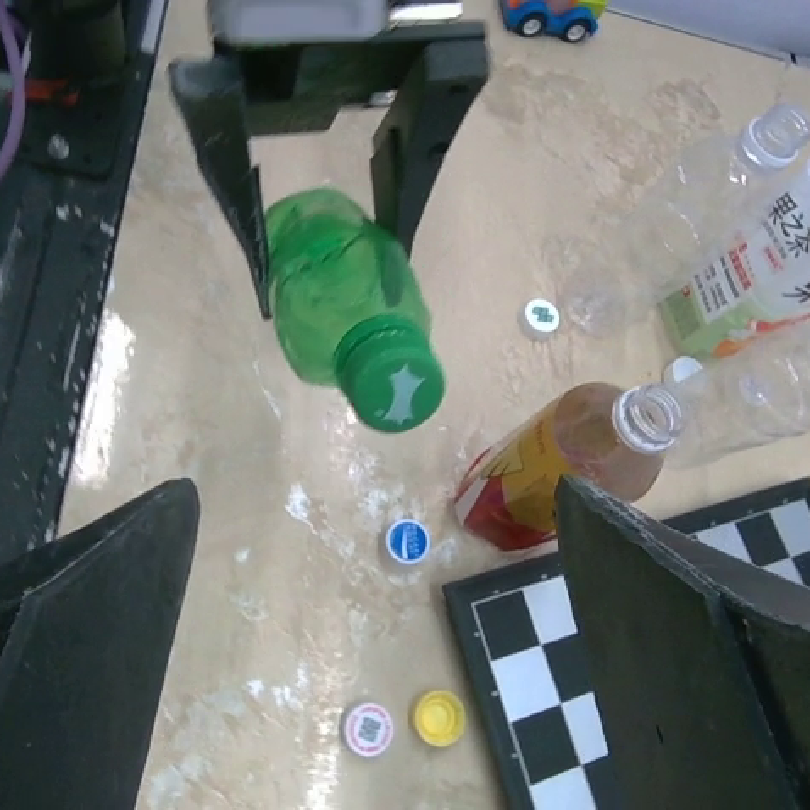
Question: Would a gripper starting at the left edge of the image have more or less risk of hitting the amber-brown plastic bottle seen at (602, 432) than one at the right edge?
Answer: less

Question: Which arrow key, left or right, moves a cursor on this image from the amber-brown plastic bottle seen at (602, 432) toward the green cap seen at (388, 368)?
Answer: left

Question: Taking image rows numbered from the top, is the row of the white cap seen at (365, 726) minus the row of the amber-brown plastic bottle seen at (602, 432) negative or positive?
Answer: positive

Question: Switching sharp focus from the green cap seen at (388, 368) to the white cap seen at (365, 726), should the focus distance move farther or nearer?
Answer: farther

